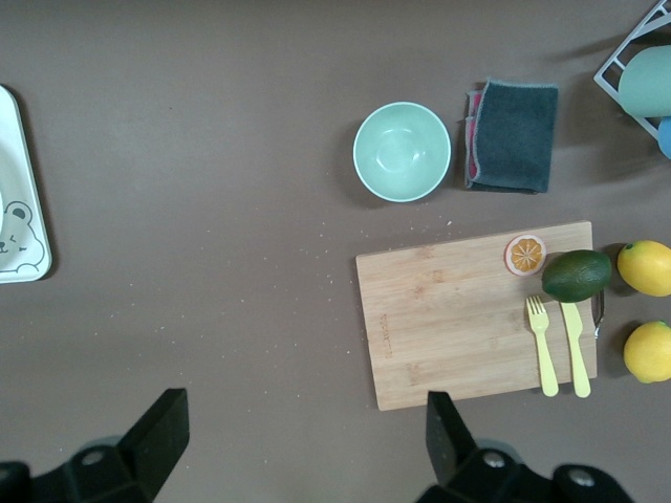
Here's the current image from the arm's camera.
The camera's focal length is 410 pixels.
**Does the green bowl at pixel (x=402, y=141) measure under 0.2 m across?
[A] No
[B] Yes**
B

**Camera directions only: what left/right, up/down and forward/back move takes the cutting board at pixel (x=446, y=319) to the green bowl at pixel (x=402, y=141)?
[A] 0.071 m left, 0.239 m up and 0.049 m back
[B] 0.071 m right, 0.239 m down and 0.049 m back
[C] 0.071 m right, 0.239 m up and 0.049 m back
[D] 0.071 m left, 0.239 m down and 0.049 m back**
A

